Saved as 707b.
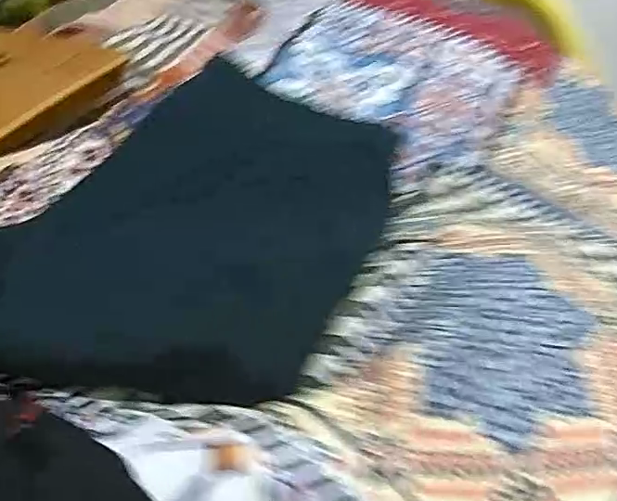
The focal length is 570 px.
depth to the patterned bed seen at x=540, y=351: 0.27 meters
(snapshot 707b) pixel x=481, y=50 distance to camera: 0.55 meters
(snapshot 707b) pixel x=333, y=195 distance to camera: 0.40 meters
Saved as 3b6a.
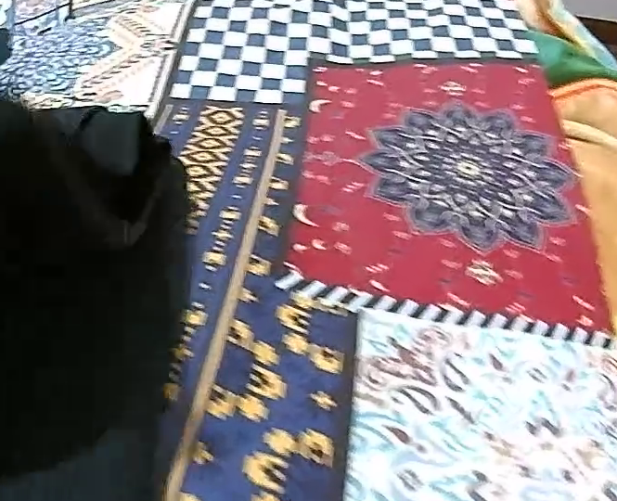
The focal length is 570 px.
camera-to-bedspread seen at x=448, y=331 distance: 0.23 meters
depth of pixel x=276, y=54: 0.39 meters
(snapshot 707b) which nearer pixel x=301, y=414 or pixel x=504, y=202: Pixel x=301, y=414
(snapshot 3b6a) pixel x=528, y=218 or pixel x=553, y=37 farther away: Pixel x=553, y=37
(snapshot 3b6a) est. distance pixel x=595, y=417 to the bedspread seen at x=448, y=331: 0.07 meters
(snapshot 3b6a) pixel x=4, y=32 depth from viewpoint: 0.54 meters
